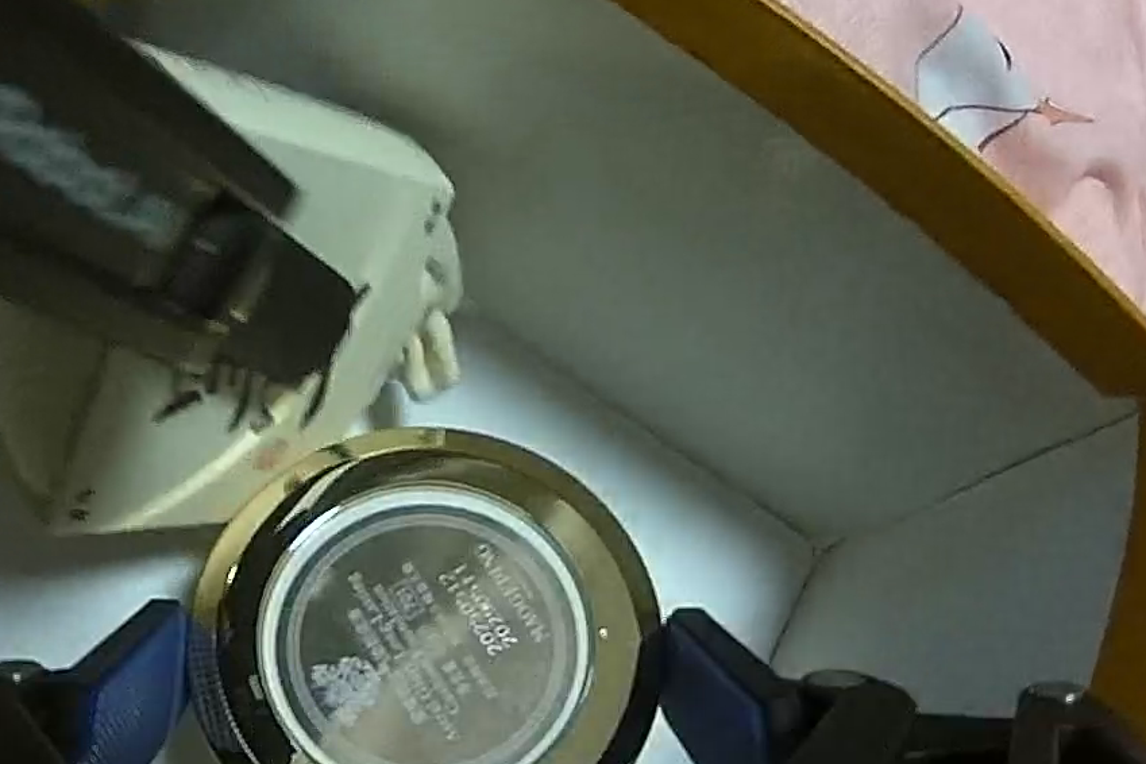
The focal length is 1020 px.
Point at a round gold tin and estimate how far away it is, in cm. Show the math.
Pixel: (427, 618)
Opposite edges: (195, 646), (654, 654)
Apparent span = √((654 - 195)² + (654 - 646)²) = 459 px
Actual span ≈ 5.9 cm
Distance = focal length · actual span / apparent span = 1020 · 5.9 / 459 = 13.1 cm
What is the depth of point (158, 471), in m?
0.143
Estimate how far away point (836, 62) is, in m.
0.124
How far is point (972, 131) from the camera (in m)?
0.231
